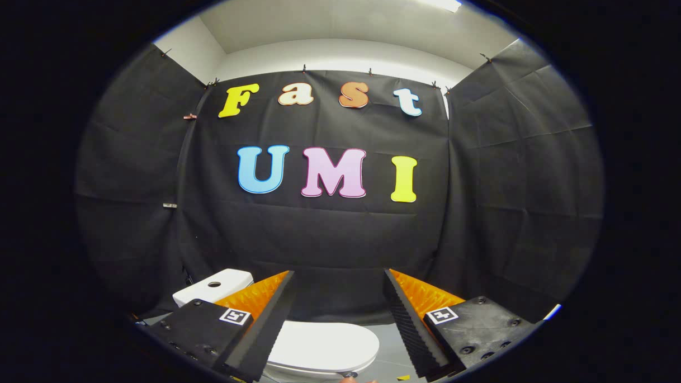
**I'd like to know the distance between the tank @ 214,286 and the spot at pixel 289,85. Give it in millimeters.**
1406

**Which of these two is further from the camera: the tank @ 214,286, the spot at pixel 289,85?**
spot at pixel 289,85

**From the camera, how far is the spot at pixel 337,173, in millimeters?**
1009

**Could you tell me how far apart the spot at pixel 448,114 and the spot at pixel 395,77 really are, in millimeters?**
535

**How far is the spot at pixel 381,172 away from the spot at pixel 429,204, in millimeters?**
378

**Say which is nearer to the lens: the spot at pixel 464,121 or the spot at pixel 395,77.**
spot at pixel 464,121

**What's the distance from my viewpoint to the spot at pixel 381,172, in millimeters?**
1029

